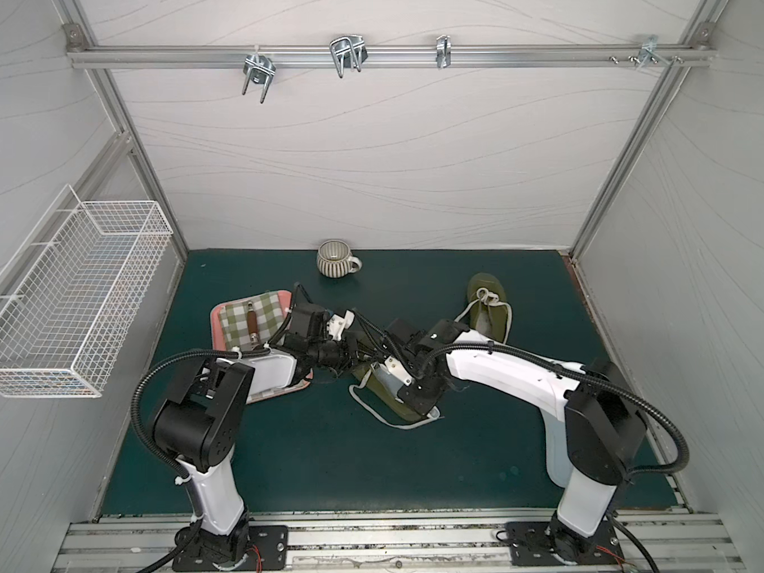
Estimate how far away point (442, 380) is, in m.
0.64
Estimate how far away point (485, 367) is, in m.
0.57
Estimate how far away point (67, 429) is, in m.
0.76
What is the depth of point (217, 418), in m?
0.50
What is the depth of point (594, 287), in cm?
122.4
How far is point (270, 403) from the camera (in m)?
0.92
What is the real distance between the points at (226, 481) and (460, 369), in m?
0.38
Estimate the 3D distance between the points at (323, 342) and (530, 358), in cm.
42.6
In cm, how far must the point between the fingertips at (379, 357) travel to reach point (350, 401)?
12.5
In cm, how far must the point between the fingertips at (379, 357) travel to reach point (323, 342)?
14.1
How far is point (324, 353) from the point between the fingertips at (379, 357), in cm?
14.1
